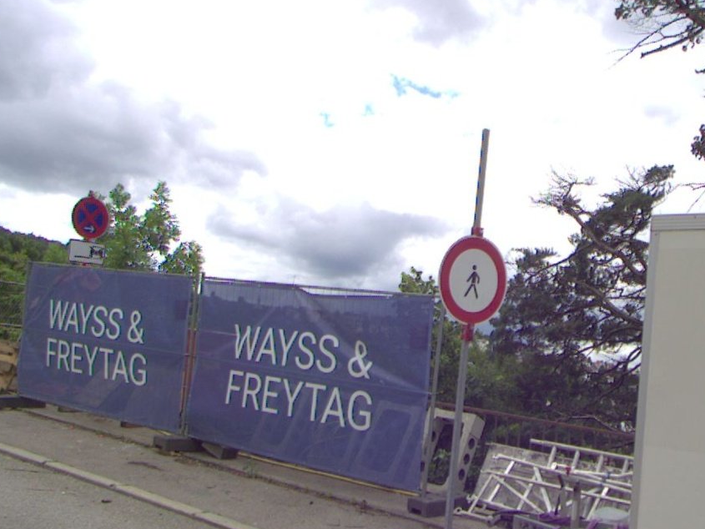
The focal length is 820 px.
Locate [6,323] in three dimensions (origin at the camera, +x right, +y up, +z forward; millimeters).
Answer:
(-7023, -1228, 18093)

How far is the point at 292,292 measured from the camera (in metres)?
8.86

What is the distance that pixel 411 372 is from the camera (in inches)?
303

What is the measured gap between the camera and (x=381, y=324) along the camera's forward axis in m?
7.89

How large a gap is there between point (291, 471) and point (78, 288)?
4.13m

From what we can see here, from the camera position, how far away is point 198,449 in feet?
32.0

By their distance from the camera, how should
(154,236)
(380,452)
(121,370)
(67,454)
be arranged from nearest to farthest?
(380,452) < (67,454) < (121,370) < (154,236)

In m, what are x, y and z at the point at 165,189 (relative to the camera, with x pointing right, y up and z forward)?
(-3.53, 1.33, 16.77)

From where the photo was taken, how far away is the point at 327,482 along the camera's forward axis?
28.1 ft

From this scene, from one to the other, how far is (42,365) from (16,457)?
307cm

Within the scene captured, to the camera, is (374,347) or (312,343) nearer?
(374,347)

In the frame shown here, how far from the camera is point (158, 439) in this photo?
31.3 feet

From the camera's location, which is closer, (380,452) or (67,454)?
(380,452)

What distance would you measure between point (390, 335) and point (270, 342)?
166 cm

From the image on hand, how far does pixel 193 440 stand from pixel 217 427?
1.60ft

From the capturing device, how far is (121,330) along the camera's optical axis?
10.6 meters

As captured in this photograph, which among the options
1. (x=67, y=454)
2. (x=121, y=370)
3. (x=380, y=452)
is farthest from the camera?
(x=121, y=370)

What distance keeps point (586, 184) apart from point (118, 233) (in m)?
8.52

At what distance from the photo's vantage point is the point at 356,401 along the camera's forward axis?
26.4ft

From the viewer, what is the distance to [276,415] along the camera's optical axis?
8.70 metres

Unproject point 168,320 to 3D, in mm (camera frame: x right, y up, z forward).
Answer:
(-2142, -658, 10131)

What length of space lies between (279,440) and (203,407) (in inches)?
49.4

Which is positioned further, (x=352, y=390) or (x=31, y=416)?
(x=31, y=416)
